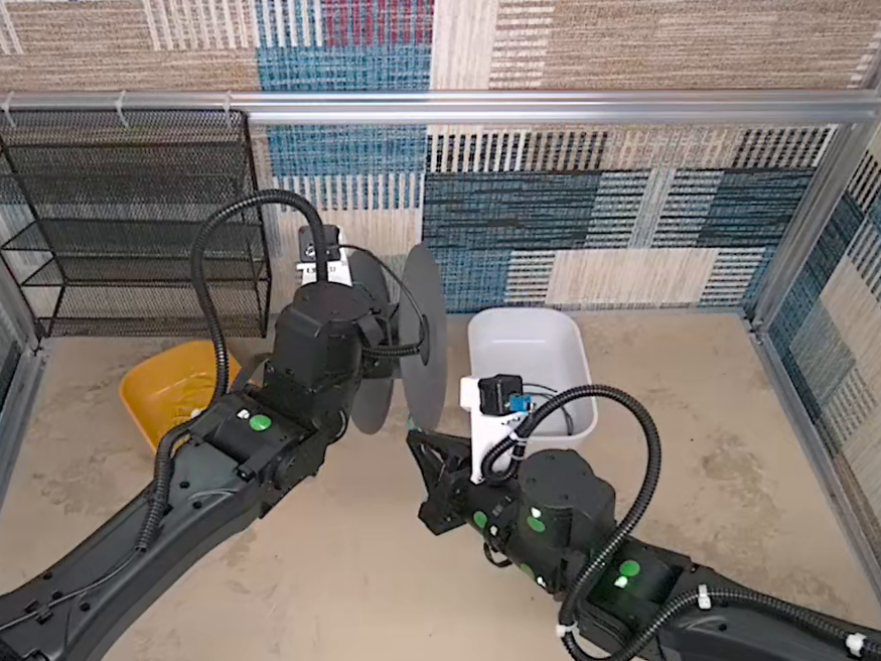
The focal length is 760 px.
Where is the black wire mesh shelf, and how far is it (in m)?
(107, 224), 1.124 m
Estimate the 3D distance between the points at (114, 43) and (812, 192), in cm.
97.1
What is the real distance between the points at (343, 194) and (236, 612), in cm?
59.4
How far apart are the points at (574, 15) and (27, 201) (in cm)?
75.3
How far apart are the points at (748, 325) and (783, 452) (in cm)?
26.4
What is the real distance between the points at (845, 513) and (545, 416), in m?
0.680
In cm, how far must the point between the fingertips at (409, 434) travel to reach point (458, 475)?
10.8
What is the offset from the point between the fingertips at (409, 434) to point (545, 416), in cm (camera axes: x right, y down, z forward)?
10.8, -2.1, -11.0
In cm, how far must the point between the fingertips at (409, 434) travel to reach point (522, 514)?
18.5
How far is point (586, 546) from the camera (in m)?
0.568
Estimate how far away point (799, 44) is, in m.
0.947
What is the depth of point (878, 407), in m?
1.011
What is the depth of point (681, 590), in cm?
55.9
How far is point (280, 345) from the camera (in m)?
0.560
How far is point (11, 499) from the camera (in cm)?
103.3
